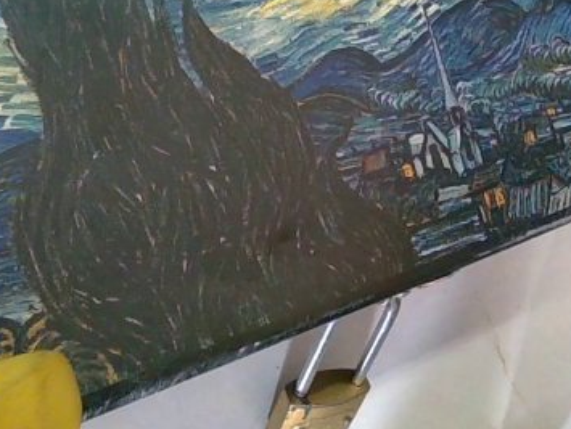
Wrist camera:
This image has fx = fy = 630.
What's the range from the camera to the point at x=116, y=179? Approx. 5 inches
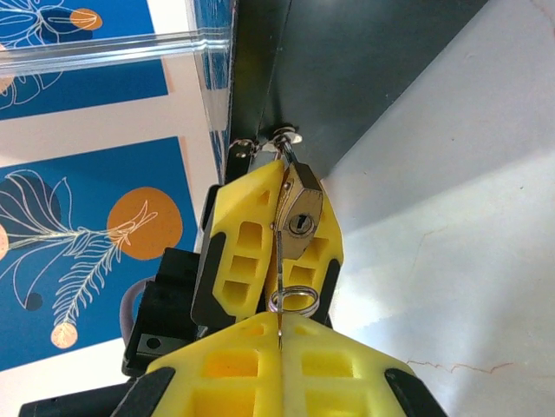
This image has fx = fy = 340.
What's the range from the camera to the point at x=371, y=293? Approx. 10 inches
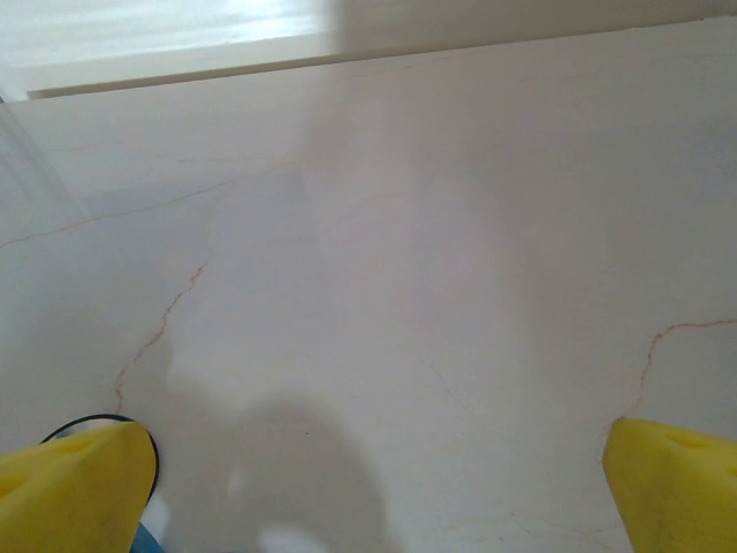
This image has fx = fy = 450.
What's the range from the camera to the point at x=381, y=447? Approx. 6 inches
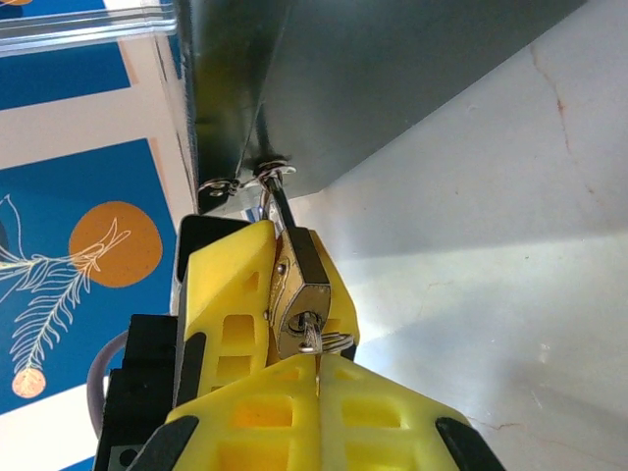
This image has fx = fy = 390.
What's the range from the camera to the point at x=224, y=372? Approx. 5 inches
